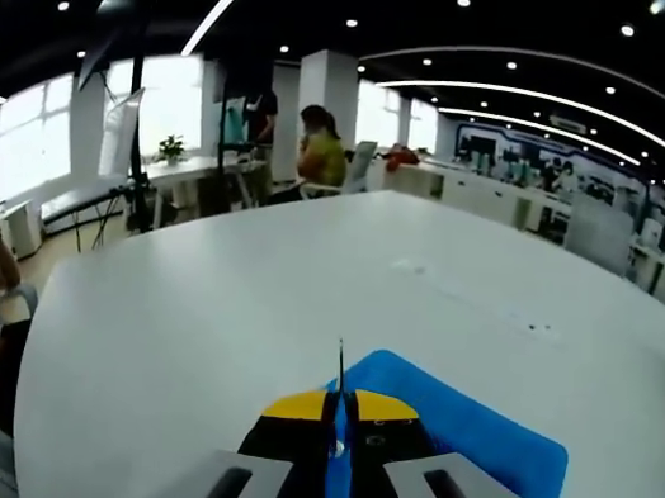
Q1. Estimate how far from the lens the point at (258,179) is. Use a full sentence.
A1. Seen from the camera, the point at (258,179) lies at a depth of 2293 millimetres.

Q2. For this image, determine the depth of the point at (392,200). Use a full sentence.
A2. The distance between the camera and the point at (392,200) comes out to 883 millimetres.

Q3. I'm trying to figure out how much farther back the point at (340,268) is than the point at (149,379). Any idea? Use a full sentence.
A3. From the viewpoint, the point at (340,268) is farther than the point at (149,379) by approximately 229 millimetres.

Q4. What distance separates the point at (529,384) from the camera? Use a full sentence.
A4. The distance from the camera to the point at (529,384) is 195 millimetres.

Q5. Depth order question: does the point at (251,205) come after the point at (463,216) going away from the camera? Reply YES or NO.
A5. YES.

